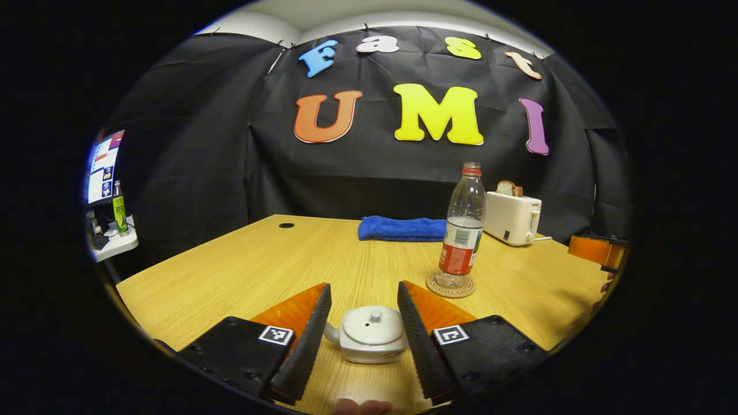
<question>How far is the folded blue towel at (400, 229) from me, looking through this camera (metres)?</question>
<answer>0.493 metres.</answer>
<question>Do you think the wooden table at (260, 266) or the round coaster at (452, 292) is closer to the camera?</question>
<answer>The round coaster.</answer>
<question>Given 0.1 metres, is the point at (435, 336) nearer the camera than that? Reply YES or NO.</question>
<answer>YES.</answer>
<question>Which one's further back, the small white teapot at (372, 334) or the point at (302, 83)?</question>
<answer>The point at (302, 83).</answer>
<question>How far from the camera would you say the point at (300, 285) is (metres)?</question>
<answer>0.251 metres.</answer>
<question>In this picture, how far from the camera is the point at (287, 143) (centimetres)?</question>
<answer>63.9 centimetres.</answer>
